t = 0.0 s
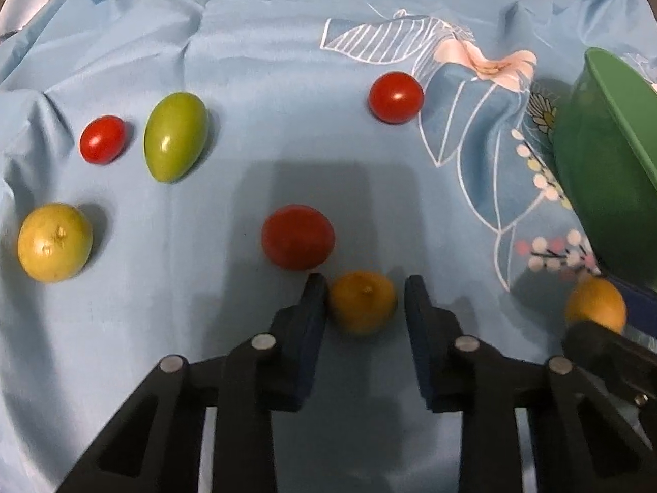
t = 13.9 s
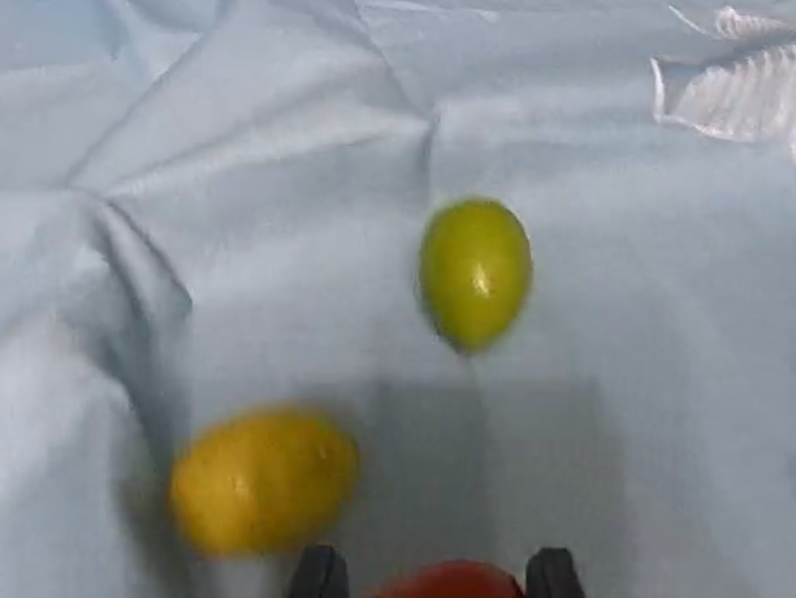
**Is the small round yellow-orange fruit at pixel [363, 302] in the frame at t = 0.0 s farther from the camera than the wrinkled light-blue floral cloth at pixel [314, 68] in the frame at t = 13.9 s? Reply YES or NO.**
NO

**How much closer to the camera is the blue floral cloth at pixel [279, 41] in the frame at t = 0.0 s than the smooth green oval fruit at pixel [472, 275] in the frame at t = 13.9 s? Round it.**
2 in

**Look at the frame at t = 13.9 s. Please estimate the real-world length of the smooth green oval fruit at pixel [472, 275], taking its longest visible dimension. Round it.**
About 2 in

